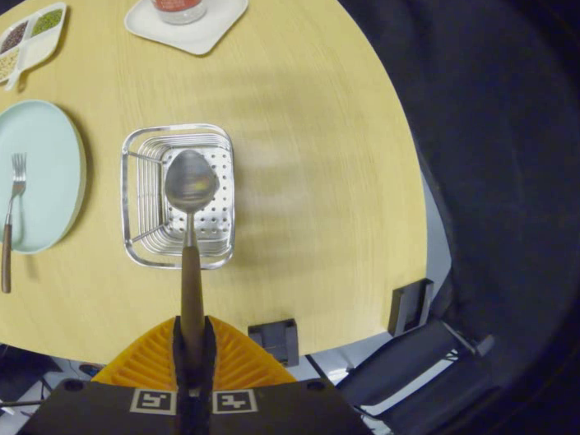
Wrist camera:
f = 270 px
**Question:** Find the distance between the table at 311,149 and the camera. Report lengths in centimeters. Answer in a sentence.
**Answer:** Its depth is about 25.8 cm.

**Question:** Estimate depth: the pale green plate at 30,176. Report lengths in centimeters. Answer in a sentence.
**Answer:** I'd say 19.2 cm.

**Question:** What depth does the camera see point 258,325 at in centimeters? Answer in a sentence.
**Answer:** I'd estimate 26.7 cm.

**Question:** Need the closer of point 410,259 and point 298,157 to the camera. Answer in a sentence.
**Answer:** Pretty sure it's point 298,157.

**Question:** Say how far point 298,157 is from the fork at 11,219. Report lengths in centimeters. Tell me briefly.
**Answer:** Best guess: 34.0 cm.

**Question:** what depth is point 284,164 at
Report lengths in centimeters. Tell me briefly.
**Answer:** Roughly 25.4 cm.

**Question:** how far away is the fork at 11,219 from the camera in this shot
Report lengths in centimeters. Tell me briefly.
**Answer:** Maybe 17.6 cm.

**Question:** At what distance from the camera does point 64,75 appear in centimeters? Tell me briefly.
**Answer:** 18.7 cm or so.

